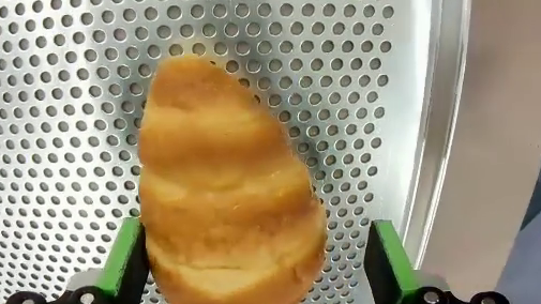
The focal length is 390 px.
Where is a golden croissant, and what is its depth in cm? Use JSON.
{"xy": [229, 196], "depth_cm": 11.4}
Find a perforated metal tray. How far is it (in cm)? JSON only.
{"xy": [395, 14], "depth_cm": 14.2}
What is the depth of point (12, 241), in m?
0.160
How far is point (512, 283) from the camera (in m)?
1.595
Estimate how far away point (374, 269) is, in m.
0.120
